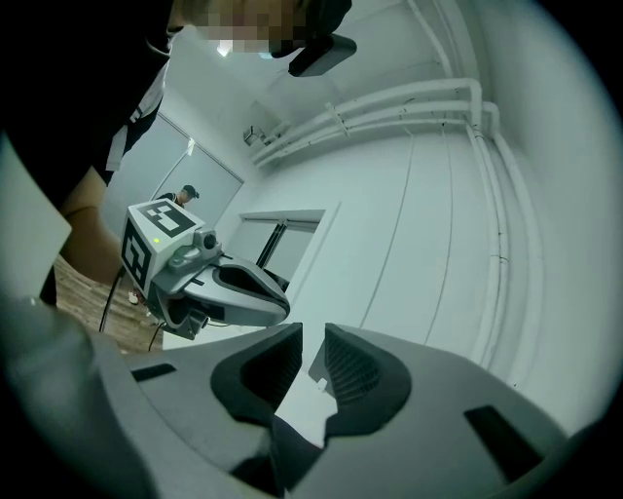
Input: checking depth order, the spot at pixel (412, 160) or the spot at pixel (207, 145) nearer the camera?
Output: Going with the spot at pixel (412, 160).
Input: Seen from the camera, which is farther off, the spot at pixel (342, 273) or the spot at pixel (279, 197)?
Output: That's the spot at pixel (279, 197).
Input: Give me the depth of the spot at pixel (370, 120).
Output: The depth is 113.0 centimeters.
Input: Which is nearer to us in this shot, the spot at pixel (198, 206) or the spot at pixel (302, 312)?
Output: I'd say the spot at pixel (302, 312).
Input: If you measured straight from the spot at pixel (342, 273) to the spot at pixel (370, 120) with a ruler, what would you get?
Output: It's about 150.3 centimeters.
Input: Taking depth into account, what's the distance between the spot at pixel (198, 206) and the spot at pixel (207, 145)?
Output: 118.4 centimeters
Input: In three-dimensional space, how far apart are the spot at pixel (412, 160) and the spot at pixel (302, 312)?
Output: Close to 147.0 centimeters.
